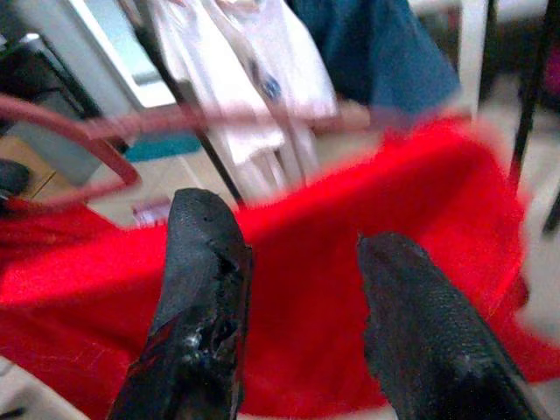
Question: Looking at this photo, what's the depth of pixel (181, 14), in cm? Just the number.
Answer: 58.5

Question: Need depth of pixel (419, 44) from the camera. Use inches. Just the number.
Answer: 19.2

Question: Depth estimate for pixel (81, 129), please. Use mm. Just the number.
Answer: 129

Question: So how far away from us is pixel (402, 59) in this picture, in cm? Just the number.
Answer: 50.7

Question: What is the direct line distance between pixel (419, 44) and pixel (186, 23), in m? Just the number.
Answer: 0.371

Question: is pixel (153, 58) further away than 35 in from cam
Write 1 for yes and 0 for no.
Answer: 0

